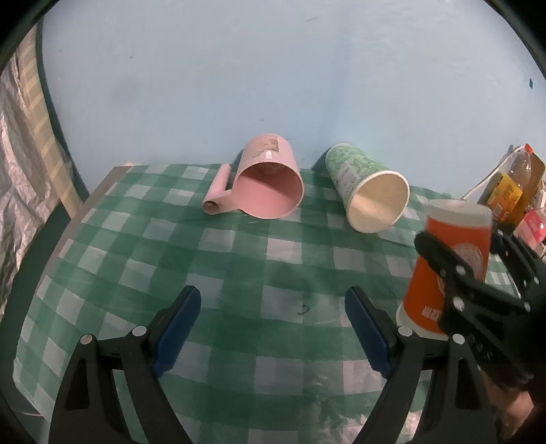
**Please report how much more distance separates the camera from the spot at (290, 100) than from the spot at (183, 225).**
0.034 m

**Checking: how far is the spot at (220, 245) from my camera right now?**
0.201 m

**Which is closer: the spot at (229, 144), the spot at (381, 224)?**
the spot at (381, 224)

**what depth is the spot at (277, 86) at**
0.231 m

